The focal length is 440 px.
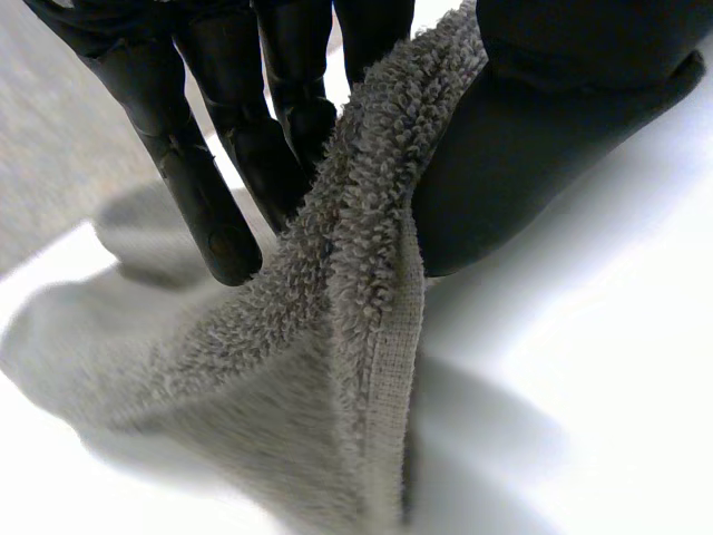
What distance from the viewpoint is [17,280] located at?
53.1 cm

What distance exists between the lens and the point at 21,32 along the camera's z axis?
0.51 metres

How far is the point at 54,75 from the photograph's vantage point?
537mm

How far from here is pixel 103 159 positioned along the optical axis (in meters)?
0.59

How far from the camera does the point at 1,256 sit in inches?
21.51

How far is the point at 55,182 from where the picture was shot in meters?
0.56

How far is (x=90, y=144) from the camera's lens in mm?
578

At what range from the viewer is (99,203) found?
23.63 inches
